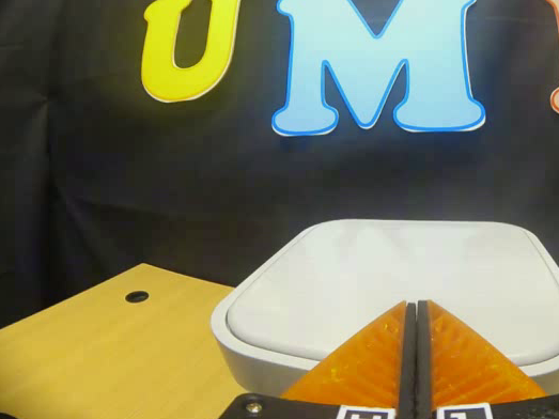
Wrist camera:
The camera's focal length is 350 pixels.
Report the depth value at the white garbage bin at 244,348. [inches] 6.4 in
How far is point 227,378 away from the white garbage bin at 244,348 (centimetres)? 36.3 cm
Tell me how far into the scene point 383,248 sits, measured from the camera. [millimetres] 268 mm
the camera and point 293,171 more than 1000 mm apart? no
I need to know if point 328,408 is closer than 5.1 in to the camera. yes
